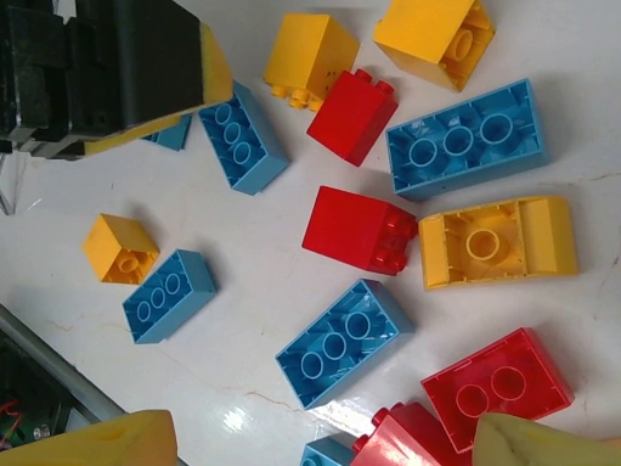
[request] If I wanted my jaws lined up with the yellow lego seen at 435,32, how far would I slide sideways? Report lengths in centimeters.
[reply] 4.7 cm right
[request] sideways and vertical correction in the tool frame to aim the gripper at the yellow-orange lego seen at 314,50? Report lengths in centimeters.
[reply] 0.6 cm left / 6.0 cm up
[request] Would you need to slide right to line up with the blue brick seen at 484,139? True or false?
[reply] True
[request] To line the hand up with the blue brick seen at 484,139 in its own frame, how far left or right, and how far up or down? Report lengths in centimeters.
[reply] 6.6 cm right / 3.0 cm up
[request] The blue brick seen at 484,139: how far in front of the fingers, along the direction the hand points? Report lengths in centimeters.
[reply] 13.0 cm
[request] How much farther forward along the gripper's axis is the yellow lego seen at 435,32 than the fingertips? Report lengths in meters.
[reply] 0.159 m
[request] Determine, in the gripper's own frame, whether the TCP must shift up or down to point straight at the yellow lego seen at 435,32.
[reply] Up
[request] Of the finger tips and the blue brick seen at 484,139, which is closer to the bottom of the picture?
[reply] The finger tips
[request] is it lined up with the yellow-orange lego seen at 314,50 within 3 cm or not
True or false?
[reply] False
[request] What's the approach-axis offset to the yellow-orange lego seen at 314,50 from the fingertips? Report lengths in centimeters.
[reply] 19.4 cm
